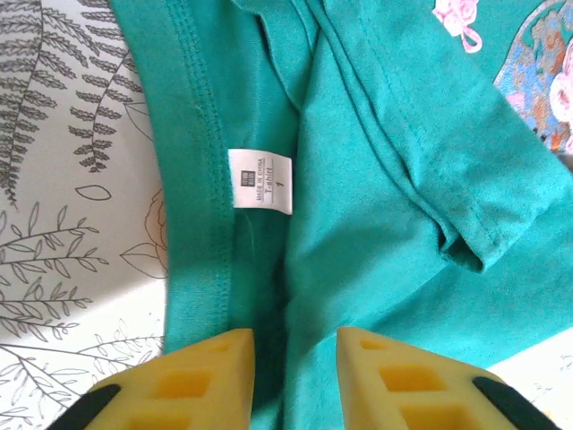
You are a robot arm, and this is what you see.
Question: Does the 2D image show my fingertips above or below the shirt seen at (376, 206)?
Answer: below

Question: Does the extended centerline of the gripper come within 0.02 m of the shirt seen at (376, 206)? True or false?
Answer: false

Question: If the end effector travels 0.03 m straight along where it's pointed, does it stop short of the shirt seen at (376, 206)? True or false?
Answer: true

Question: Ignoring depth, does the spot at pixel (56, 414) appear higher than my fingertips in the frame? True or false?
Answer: false

